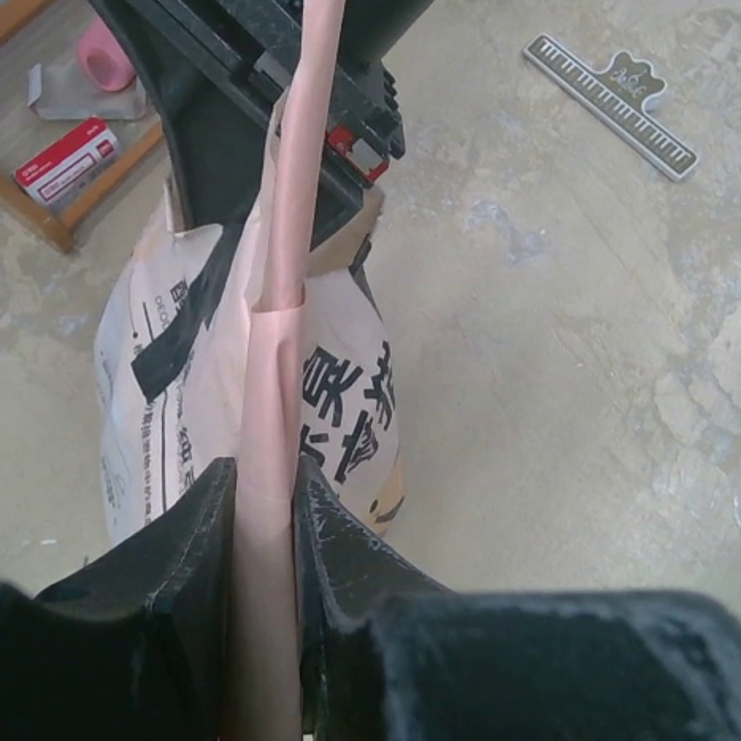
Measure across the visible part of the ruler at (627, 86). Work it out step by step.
Real size: about 5.0 cm
Edge pixels: (600, 119), (648, 62)
Size in pixels = sqrt((648 - 600)^2 + (119 - 62)^2) = 75 px
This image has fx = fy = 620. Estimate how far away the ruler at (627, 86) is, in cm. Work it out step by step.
Depth = focal length * real size / size in pixels = 620 * 5.0 / 75 = 41.3 cm
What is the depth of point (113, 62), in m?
0.430
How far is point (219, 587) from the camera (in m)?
0.097
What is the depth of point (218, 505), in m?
0.110
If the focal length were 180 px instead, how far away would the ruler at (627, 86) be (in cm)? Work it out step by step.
Depth = focal length * real size / size in pixels = 180 * 5.0 / 75 = 12.0 cm
